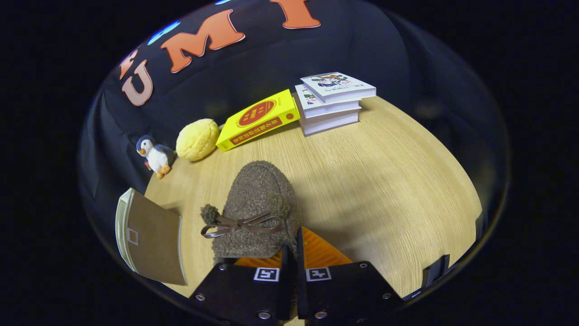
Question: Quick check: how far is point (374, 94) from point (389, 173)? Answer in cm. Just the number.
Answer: 24.4

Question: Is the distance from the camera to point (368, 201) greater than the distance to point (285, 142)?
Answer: No.

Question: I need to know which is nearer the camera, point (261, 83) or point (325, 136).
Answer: point (325, 136)

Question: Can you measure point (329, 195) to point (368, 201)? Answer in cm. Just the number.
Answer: 6.9

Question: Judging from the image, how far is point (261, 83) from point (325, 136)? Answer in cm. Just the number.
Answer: 41.1

